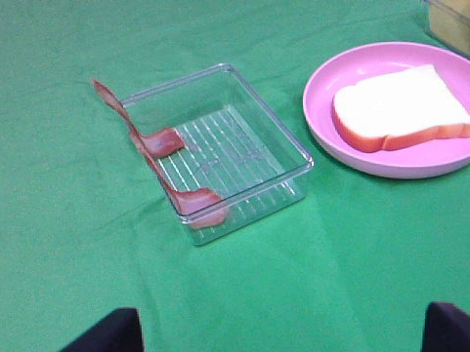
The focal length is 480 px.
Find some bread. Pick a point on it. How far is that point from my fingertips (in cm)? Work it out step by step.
Where the fingertips would meet: at (280, 339), depth ≈ 12.1 cm
Bread: at (401, 109), depth ≈ 51.1 cm
Forward = object depth - fingertip depth = 51.1 - 12.1 = 39.0 cm
Right of the fingertips ≈ 12.8 cm
Down from the fingertips ≈ -14.1 cm
Distance = sqrt(forward^2 + right^2 + down^2) = sqrt(39.0^2 + 12.8^2 + (-14.1)^2) = 43.4 cm
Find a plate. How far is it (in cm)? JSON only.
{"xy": [433, 158], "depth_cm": 49.3}
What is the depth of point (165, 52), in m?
0.659
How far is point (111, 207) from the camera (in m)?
0.482
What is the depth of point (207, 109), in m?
0.566
